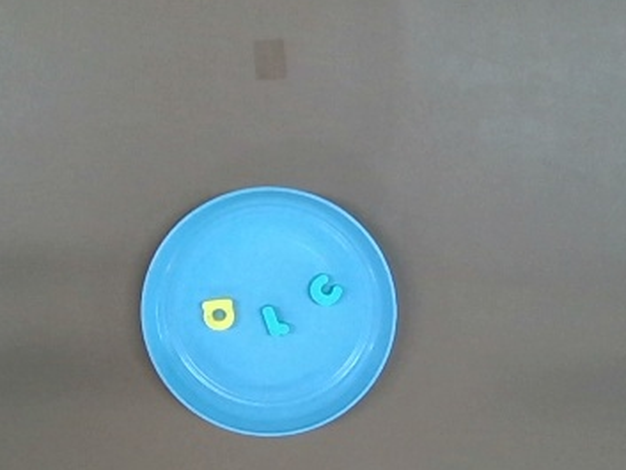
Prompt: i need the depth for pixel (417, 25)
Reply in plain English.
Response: Around 537 millimeters.

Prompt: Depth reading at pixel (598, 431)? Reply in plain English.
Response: 584 millimeters from the camera.

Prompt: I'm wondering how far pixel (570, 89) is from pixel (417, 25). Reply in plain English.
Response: The distance is about 127 millimeters.

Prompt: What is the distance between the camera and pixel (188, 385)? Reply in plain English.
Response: Depth: 543 millimeters.

